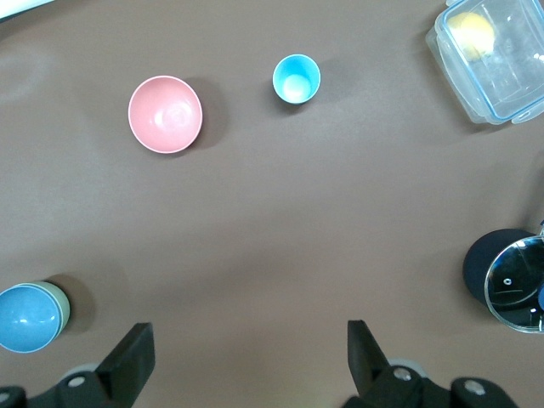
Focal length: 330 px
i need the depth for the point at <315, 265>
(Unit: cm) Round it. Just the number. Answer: 65
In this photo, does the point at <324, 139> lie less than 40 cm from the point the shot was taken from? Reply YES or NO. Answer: NO
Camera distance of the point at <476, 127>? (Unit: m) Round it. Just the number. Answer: 0.59
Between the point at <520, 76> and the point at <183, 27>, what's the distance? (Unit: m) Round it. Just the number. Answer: 0.59
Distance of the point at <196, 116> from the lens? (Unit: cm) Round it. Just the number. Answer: 61
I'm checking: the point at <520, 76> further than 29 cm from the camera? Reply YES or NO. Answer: YES
